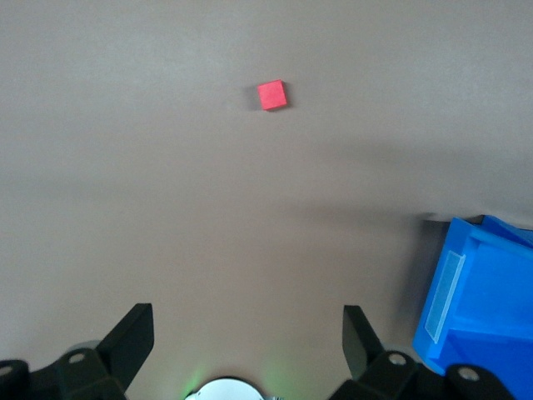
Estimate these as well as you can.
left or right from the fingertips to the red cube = right
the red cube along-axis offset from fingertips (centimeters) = 27.9
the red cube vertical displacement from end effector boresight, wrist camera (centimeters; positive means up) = 17.8
